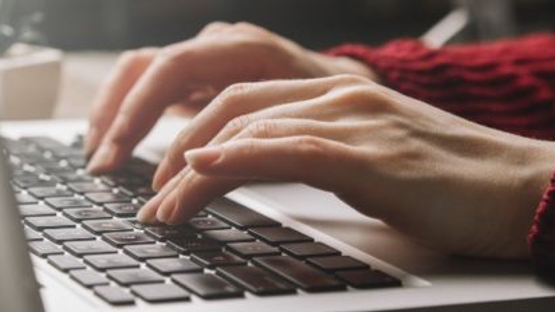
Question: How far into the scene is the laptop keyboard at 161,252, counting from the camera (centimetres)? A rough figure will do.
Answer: 67 centimeters.

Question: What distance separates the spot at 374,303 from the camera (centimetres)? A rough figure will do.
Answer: 63 centimeters.

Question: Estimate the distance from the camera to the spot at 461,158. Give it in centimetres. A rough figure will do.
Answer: 71 centimeters.

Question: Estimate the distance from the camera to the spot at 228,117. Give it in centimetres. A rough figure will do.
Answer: 73 centimeters.

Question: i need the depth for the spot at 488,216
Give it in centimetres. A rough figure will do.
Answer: 69 centimeters.

